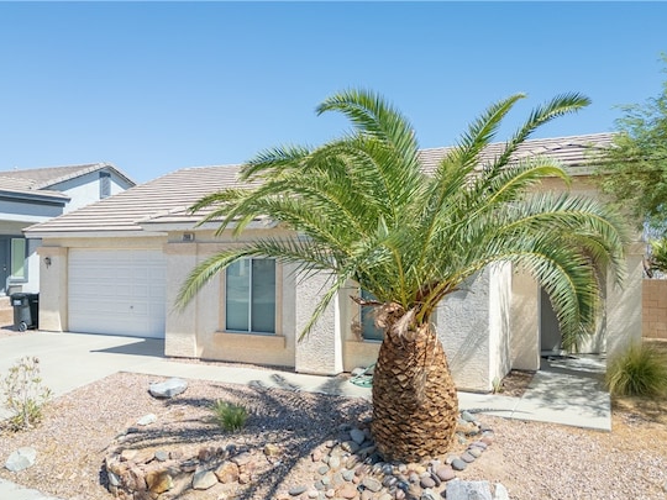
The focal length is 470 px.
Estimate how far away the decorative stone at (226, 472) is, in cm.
658.2
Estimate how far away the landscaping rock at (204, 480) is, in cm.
647.3
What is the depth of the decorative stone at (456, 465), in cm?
622.1
